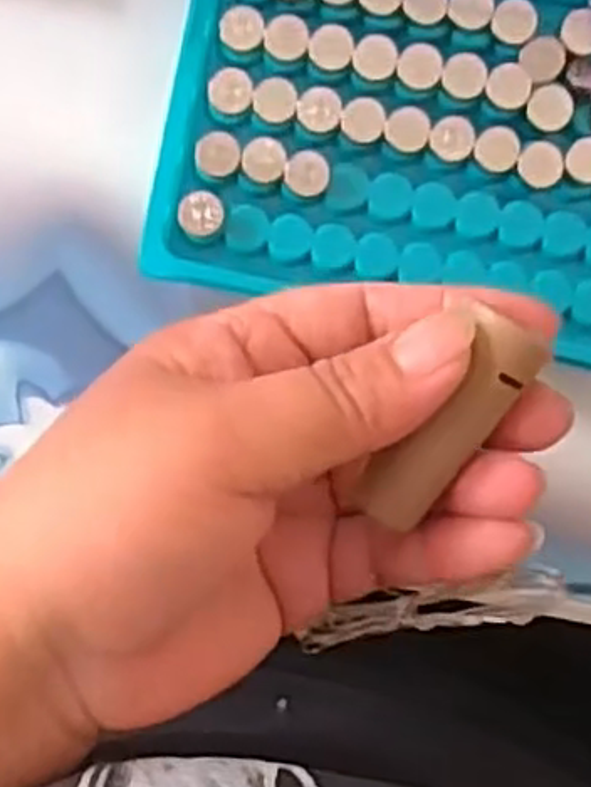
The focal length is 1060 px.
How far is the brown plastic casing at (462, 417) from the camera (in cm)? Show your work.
Edge pixels: (518, 323), (381, 527)
Physical size ≈ 5.1 cm
Size in the image = √((518 - 381)² + (527 - 323)²) = 246 px
Depth = focal length × physical size / size in the image = 1060 × 5.1 / 246 = 22.0 cm
